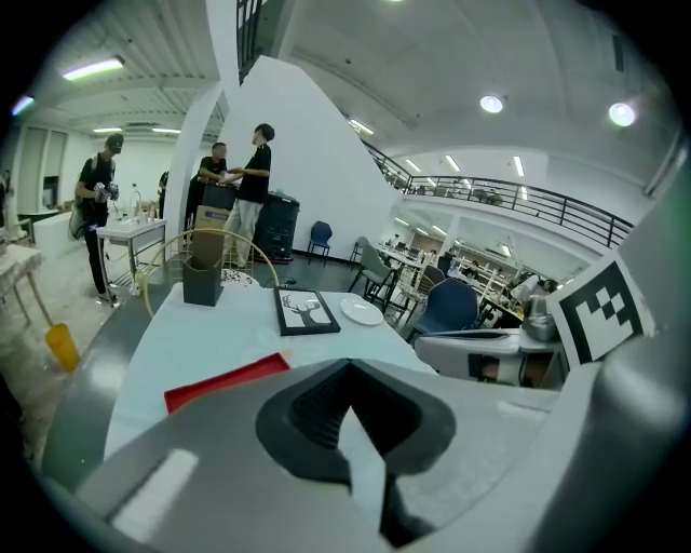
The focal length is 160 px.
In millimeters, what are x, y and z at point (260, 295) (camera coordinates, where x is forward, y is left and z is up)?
(436, 249, -50)

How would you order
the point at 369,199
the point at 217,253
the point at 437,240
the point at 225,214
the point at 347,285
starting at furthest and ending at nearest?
the point at 437,240
the point at 369,199
the point at 347,285
the point at 225,214
the point at 217,253

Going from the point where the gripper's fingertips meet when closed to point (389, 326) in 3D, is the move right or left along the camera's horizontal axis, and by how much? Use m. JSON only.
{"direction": "right", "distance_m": 0.127}

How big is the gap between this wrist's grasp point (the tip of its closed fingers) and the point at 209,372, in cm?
26.0

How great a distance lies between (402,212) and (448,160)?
7.026 ft

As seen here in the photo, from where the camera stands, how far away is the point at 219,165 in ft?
5.461

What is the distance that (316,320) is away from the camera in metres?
0.410

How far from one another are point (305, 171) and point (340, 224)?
125.4 centimetres

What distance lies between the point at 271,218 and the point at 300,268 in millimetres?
896

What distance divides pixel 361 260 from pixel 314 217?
1.650m

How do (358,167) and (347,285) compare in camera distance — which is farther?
(358,167)

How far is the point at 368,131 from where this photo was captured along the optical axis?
3.795 meters

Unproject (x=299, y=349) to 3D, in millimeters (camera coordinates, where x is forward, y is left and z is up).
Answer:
(315, 98, -148)

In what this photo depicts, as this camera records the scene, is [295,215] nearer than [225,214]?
No

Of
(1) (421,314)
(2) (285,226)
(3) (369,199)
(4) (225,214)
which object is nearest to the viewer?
(1) (421,314)

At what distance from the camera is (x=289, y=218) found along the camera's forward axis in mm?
2256

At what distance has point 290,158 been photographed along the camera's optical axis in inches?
93.88

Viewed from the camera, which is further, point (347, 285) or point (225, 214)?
point (347, 285)

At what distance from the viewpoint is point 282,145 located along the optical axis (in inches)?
87.65

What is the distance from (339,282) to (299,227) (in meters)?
1.346

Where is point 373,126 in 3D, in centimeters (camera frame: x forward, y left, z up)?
(362.2, -73.8, 430.5)

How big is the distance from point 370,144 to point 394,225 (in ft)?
8.783

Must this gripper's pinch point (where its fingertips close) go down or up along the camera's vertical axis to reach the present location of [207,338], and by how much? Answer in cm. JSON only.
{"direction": "down", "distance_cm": 6.2}

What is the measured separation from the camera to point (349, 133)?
261.2 centimetres

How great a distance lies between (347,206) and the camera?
128.12 inches

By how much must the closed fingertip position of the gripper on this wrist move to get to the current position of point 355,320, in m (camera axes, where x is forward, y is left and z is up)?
(0.359, -0.018, -0.071)

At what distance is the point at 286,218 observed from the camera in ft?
7.305
